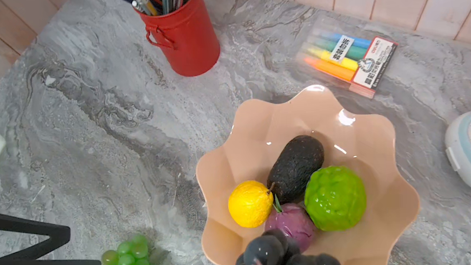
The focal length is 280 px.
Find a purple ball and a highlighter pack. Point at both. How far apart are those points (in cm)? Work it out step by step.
Purple ball: pixel (291, 220), depth ≈ 31.2 cm
Highlighter pack: pixel (344, 54), depth ≈ 43.1 cm
Difference across the image ≈ 23.6 cm
Depth difference = 43.1 − 31.2 = 11.9 cm
Straight-line distance = √(difference across the image² + depth difference²) = √(23.6² + 11.9²) = 26.4 cm
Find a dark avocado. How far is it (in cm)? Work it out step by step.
Location: (300, 161)
Edge pixels: (276, 196), (314, 138)
Apparent span = √((314 − 276)² + (196 − 138)²) = 69 px
Actual span ≈ 8.1 cm
Distance = focal length × actual span / apparent span = 280 × 8.1 / 69 = 32.9 cm
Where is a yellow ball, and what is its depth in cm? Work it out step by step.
Location: (249, 199)
Edge pixels: (234, 220), (266, 188)
Apparent span = √((266 − 234)² + (220 − 188)²) = 45 px
Actual span ≈ 5.2 cm
Distance = focal length × actual span / apparent span = 280 × 5.2 / 45 = 32.4 cm
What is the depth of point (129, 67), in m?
0.50
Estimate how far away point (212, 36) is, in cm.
45.2
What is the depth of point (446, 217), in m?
0.35
